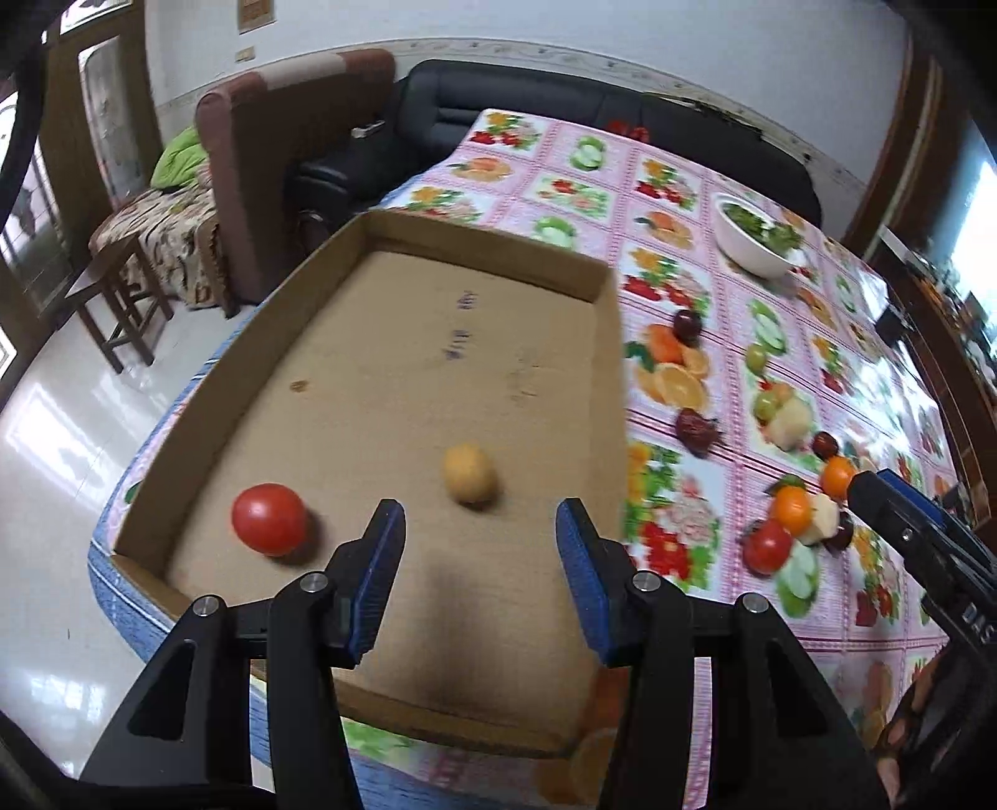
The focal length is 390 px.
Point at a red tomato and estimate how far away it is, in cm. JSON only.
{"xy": [270, 519], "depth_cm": 13.7}
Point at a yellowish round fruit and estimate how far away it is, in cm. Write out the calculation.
Location: (471, 474)
Opposite edges: (444, 486), (496, 470)
Size in the image = √((496 - 444)² + (486 - 470)²) = 54 px
Physical size ≈ 2.4 cm
Depth = focal length × physical size / size in the image = 390 × 2.4 / 54 = 17.3 cm
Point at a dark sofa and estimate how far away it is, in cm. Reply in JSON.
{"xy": [499, 94], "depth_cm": 111.6}
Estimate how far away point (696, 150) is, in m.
1.031
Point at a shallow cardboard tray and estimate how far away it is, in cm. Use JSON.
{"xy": [405, 349], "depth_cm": 23.3}
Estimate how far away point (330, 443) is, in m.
0.190
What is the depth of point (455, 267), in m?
0.292
